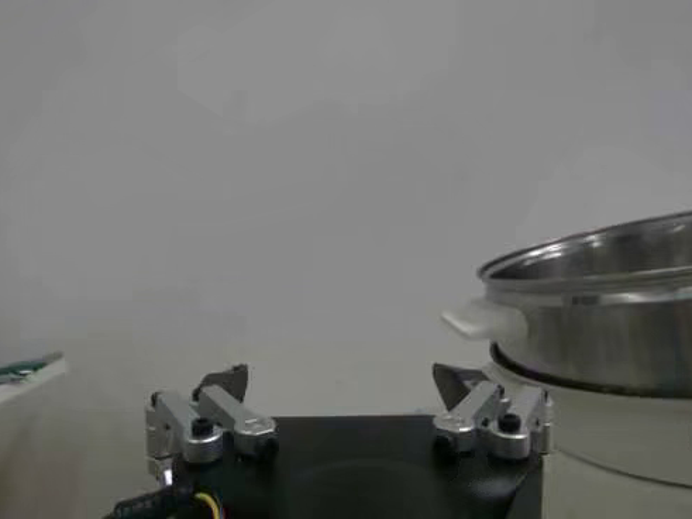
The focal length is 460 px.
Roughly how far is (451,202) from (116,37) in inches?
21.64

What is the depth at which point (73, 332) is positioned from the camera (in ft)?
2.258

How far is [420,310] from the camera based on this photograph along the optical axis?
680 mm

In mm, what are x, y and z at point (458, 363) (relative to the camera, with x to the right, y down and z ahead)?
(164, 151, 686)

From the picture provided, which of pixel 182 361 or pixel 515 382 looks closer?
pixel 515 382

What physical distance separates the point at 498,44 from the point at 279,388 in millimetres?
583

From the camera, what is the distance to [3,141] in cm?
67.6

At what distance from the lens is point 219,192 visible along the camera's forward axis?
67.4 centimetres

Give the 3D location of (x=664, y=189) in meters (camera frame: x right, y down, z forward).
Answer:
(0.439, -0.096, 0.664)

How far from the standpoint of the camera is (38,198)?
0.679 meters

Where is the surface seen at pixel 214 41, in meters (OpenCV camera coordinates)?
(-0.191, -0.316, 0.663)

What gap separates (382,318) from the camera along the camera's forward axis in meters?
0.681

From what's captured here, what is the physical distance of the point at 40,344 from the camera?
0.690 metres

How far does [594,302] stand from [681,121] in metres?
0.528

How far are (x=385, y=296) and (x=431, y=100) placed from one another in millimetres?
285

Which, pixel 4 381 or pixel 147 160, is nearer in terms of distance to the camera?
pixel 4 381

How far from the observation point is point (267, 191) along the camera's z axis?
67.2 centimetres

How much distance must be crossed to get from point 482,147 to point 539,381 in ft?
1.362

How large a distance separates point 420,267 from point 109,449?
1.826ft

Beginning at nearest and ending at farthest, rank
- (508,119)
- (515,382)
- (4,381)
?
(515,382) → (4,381) → (508,119)

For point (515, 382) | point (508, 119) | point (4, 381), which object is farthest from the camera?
point (508, 119)

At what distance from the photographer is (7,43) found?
669 millimetres
